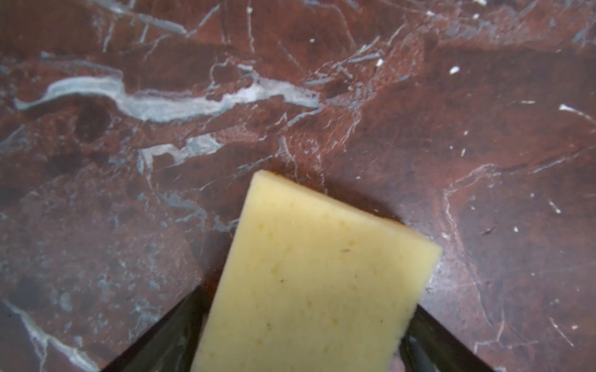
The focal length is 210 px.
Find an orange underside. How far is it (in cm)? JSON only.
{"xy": [309, 273], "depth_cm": 7.2}
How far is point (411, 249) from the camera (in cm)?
7.1
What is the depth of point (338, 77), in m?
0.09
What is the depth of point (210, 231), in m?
0.09
